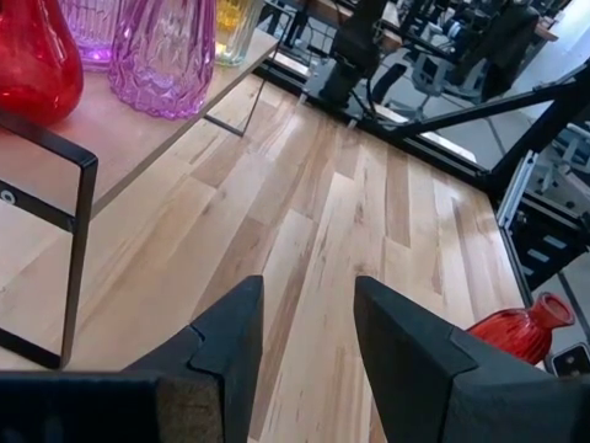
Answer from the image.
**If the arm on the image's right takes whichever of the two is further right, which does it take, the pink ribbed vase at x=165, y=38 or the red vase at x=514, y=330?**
The red vase

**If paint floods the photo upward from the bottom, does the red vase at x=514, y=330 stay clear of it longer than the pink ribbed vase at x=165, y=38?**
No

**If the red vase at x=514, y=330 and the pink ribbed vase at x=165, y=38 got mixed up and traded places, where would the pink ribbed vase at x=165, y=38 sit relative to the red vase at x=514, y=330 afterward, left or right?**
Right

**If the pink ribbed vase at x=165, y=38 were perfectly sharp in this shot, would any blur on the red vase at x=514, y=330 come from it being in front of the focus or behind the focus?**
Behind the focus

